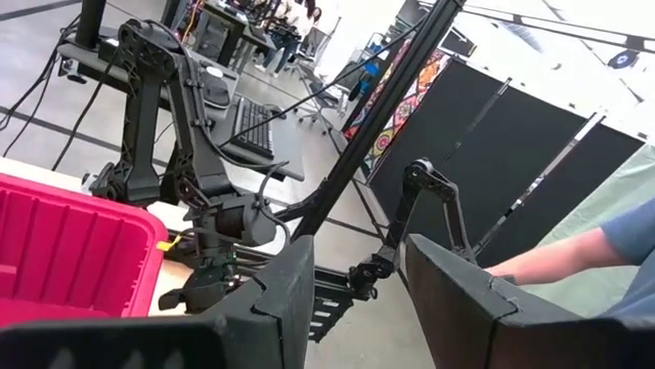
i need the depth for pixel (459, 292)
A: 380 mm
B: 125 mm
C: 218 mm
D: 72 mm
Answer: D
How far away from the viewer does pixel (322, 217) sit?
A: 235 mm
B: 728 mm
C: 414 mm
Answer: B
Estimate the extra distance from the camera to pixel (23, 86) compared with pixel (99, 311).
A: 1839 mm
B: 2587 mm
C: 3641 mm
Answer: A
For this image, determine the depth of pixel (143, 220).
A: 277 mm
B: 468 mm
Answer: B
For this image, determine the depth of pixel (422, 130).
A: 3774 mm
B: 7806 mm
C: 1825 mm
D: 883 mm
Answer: A
